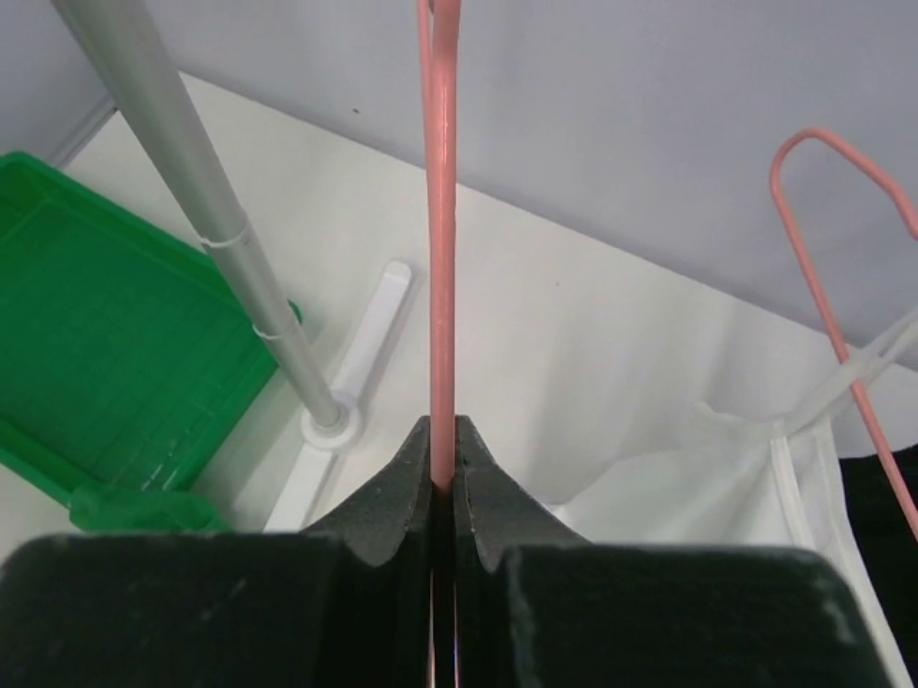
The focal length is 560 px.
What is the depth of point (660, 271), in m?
0.641
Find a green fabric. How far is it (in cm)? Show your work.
Position in the image: (101, 508)
Edges: (71, 506), (213, 506)
Apparent size = 213 - 71 = 142 px
True size ≈ 10.7 cm
Depth = focal length * true size / apparent size = 560 * 10.7 / 142 = 42.2 cm
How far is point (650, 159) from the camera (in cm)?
53.5
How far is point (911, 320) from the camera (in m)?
0.196
